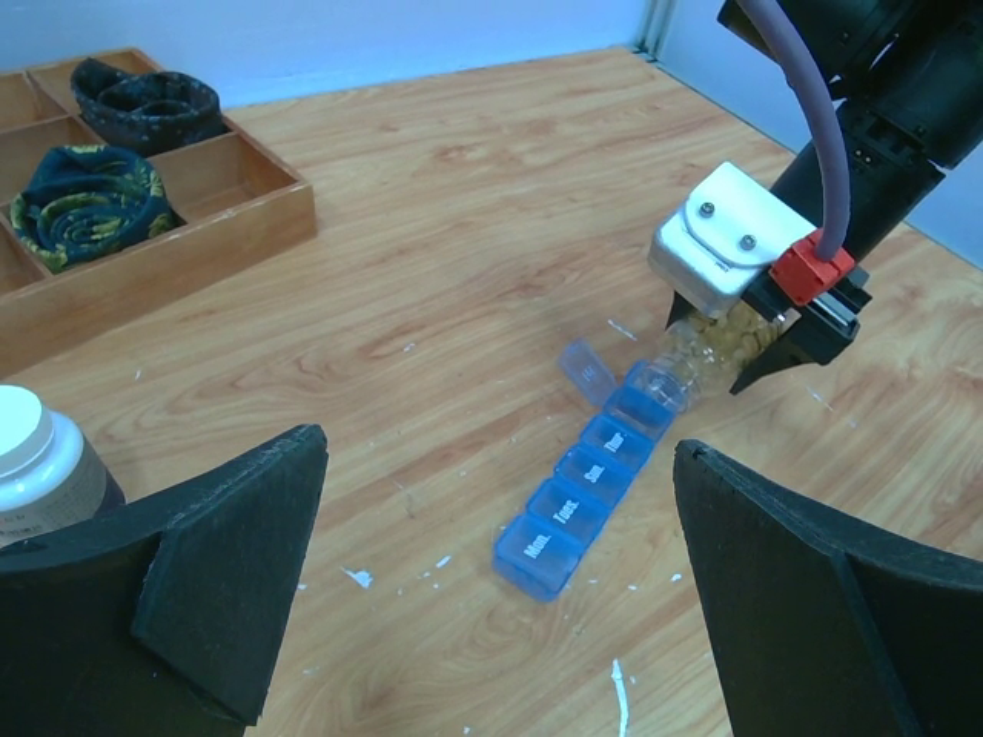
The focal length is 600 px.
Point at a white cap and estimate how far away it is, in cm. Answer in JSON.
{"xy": [25, 418], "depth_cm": 23.7}
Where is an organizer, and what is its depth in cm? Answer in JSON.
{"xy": [544, 544], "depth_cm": 29.4}
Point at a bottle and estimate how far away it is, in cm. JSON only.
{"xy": [56, 484], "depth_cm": 24.6}
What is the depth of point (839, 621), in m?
0.08
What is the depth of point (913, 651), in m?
0.06
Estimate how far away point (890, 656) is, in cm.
6.6
